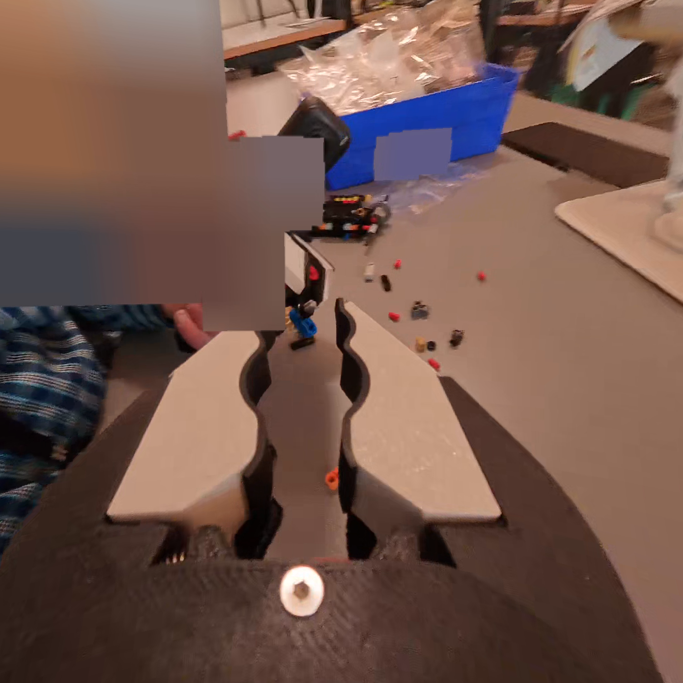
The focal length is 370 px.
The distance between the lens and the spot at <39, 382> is 0.233 meters.
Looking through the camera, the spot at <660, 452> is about 0.236 meters away.
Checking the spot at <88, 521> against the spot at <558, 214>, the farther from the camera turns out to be the spot at <558, 214>.
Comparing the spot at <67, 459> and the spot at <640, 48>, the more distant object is the spot at <640, 48>.
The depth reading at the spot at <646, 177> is 0.477 meters.
